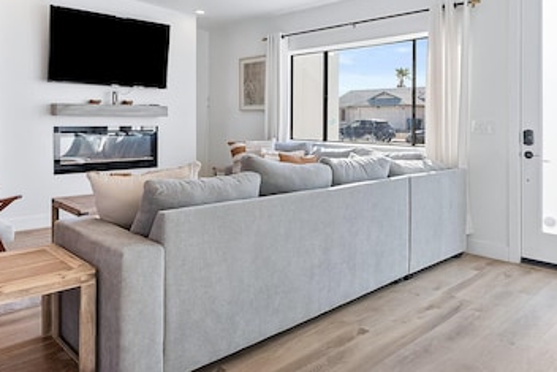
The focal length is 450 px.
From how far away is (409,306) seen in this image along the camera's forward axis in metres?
2.97

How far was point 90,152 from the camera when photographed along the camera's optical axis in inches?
200

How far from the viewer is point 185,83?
5.80 m

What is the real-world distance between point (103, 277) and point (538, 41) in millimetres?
3646

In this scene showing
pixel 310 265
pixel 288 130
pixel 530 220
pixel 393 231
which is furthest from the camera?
pixel 288 130

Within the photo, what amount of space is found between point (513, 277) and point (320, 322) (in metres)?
1.74

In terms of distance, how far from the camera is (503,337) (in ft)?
8.50

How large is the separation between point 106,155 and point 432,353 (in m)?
4.12

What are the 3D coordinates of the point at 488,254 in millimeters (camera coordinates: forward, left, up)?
(4095, -1814, -566)

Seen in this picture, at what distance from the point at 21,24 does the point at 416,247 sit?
4194 mm

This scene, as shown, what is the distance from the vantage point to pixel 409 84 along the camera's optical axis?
486 centimetres

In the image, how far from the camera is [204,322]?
2103mm

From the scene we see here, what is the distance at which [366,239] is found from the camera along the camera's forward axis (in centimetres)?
296

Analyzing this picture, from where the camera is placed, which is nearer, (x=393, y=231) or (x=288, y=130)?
(x=393, y=231)

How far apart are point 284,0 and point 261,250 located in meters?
3.77

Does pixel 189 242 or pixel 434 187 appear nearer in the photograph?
pixel 189 242

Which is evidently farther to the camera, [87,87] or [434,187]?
[87,87]

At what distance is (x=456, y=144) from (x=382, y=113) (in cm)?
122

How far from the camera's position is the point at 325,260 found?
2670 millimetres

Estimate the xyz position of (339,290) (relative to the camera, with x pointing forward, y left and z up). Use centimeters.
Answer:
(280, -36, -60)

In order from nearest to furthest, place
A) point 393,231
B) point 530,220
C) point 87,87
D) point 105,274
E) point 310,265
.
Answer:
1. point 105,274
2. point 310,265
3. point 393,231
4. point 530,220
5. point 87,87

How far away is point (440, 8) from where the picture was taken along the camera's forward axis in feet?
13.4

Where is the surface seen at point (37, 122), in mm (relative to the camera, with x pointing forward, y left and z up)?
(4564, 2482, 661)
